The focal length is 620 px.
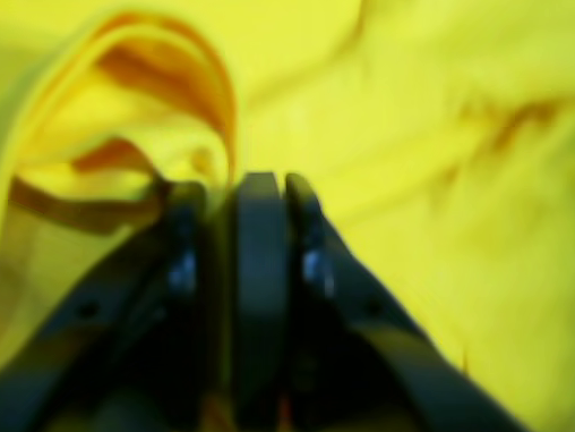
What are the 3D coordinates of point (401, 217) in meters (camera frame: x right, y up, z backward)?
(0.036, -0.001, -0.201)

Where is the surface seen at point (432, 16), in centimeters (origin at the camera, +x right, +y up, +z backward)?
(4.5, 6.2, -20.2)

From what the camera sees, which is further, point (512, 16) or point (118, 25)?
point (512, 16)

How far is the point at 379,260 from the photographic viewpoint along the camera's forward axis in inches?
7.71

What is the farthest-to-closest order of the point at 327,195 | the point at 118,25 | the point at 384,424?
1. the point at 327,195
2. the point at 118,25
3. the point at 384,424

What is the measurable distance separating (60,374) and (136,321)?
1.5cm

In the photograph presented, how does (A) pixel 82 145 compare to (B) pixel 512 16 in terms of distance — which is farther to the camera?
(B) pixel 512 16

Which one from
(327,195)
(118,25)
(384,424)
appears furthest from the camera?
(327,195)

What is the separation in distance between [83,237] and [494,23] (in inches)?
5.99

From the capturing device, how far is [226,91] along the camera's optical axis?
5.73 inches

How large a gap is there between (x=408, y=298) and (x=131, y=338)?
0.427 ft

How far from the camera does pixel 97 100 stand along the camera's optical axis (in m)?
0.139

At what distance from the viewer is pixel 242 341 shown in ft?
0.307

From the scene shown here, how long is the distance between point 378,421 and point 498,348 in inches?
5.77

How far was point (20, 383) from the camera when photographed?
0.070m

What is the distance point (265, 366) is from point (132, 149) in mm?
63

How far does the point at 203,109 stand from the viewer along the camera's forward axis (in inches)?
5.74

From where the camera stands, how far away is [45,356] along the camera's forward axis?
0.075 meters

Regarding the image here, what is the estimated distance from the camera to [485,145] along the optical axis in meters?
0.212

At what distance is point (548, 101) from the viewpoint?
0.217 m

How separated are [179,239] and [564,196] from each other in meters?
0.173

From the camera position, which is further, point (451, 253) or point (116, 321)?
point (451, 253)

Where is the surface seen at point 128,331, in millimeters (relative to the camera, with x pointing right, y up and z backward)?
(-22, -16, -83)
